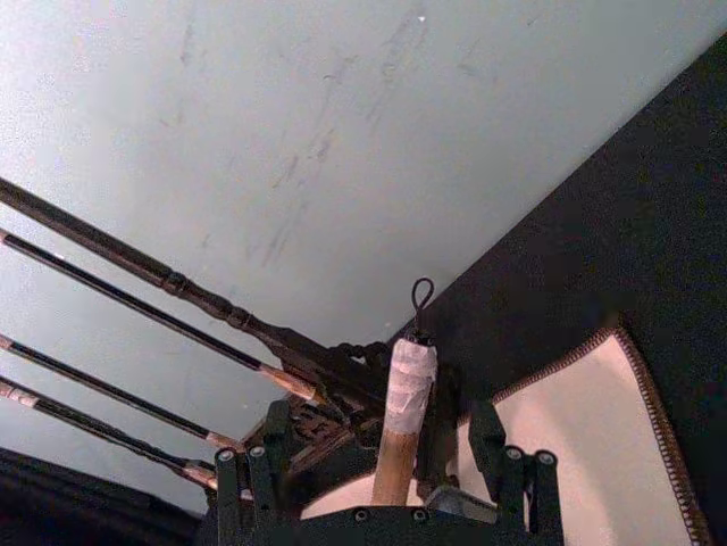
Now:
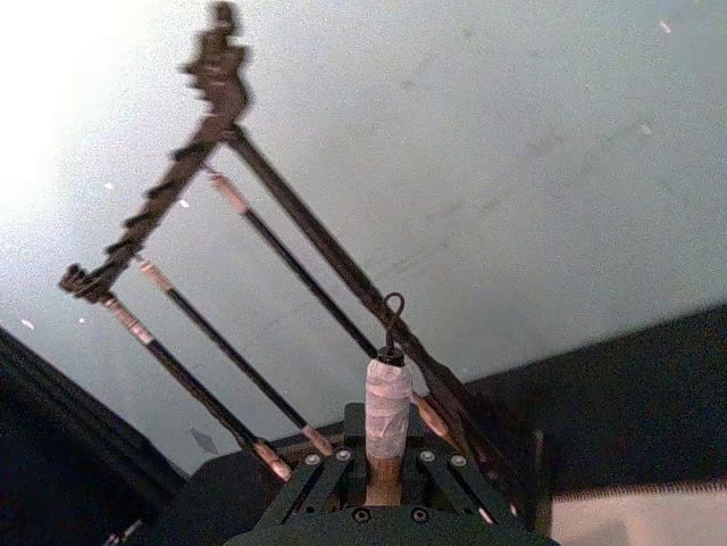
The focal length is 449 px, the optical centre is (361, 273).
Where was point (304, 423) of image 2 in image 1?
[207, 432]
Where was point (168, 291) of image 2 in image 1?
[10, 348]
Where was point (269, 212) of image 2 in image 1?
[135, 234]
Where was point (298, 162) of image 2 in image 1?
[133, 174]
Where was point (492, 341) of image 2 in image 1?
[395, 287]
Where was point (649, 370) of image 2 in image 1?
[525, 262]
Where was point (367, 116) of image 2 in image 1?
[168, 104]
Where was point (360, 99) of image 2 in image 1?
[153, 89]
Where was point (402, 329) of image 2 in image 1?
[222, 304]
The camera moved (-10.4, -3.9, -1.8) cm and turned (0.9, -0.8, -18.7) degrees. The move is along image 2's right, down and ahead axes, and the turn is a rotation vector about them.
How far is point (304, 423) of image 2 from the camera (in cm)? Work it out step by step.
Match in image 1: (207, 432)
Lens distortion: small
Without the rotation = (207, 432) rotated by (-0.9, 0.8, 18.7) degrees = (169, 382)
Parallax in x = 169 - 304 = -135 px
Pixels from centre = 169 - 361 = -192 px
Depth = (focal length * move right - pixels from centre * move ahead) / parallax = (449 * (-10.4) - (-192) * (-1.8)) / (-135) = (-4669.6 - 345.6) / (-135) = -5015.2 / (-135) = 37.1 cm
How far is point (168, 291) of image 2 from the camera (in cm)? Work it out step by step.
Match in image 1: (10, 348)
Lens distortion: small
Without the rotation = (10, 348) rotated by (-0.9, 0.8, 18.7) degrees = (13, 240)
Parallax in x = 13 - 168 = -155 px
Pixels from centre = 13 - 361 = -348 px
Depth = (focal length * move right - pixels from centre * move ahead) / parallax = (449 * (-10.4) - (-348) * (-1.8)) / (-155) = (-4669.6 - 626.4) / (-155) = -5296 / (-155) = 34.2 cm
